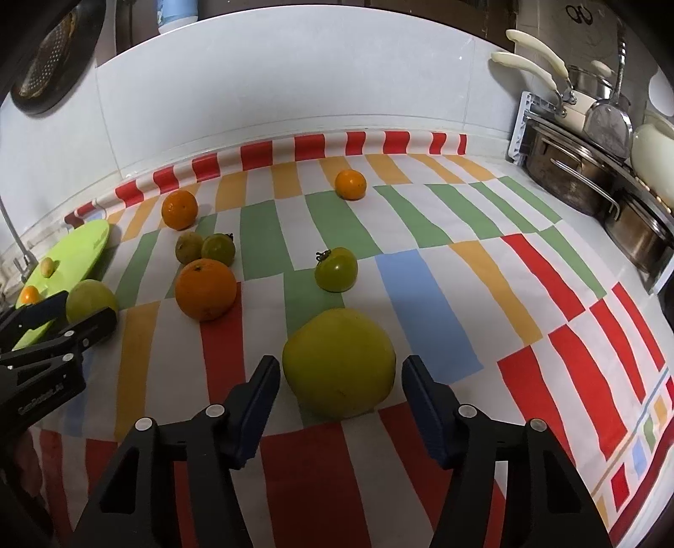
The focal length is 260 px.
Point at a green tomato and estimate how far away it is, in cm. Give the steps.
Location: (336, 269)
Opposite edges: (336, 247), (336, 293)
Size in pixels = 293 - 247 = 46 px
Physical size: about 3.0 cm
Distance from the camera = focal length * physical size / size in pixels = 260 * 3.0 / 46 = 17.0 cm
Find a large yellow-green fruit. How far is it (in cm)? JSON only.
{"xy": [339, 363], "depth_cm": 9.6}
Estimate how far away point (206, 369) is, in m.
0.135
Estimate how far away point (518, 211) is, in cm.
26.2
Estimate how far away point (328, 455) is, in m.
0.107
